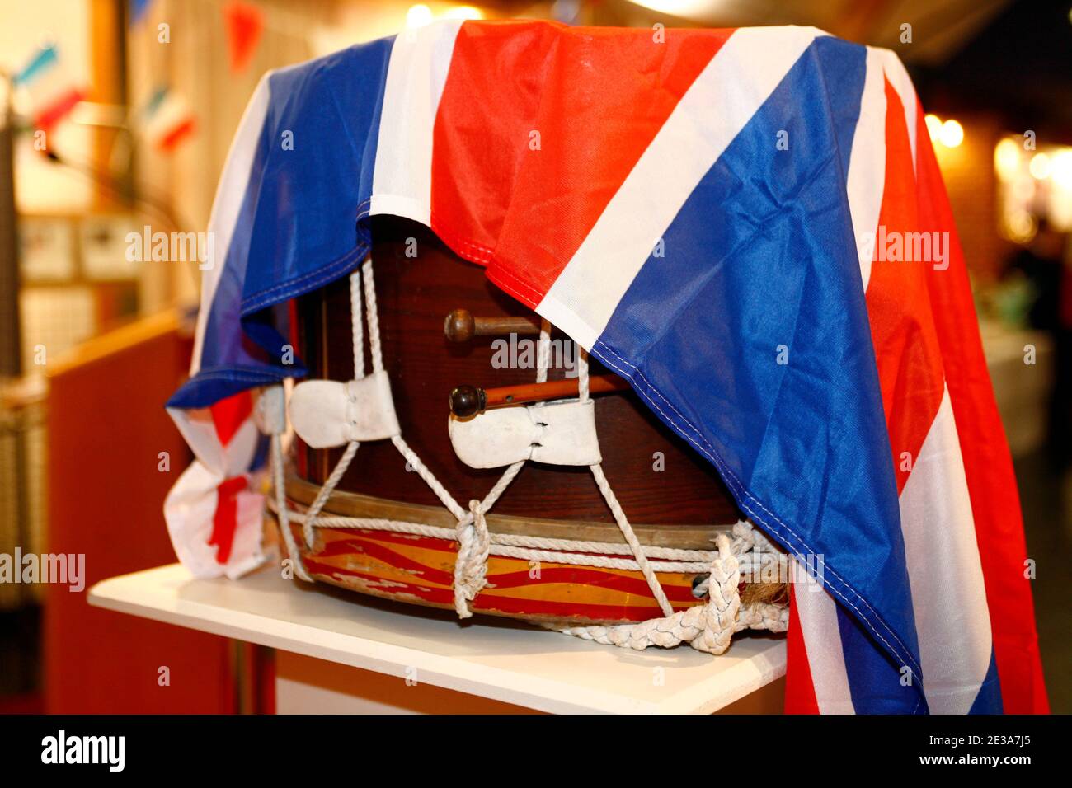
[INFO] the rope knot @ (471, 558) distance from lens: 106 cm
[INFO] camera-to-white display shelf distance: 109 cm
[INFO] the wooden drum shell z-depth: 108 cm
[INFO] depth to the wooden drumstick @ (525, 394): 104 cm
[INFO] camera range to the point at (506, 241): 100 cm
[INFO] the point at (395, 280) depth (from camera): 111 cm
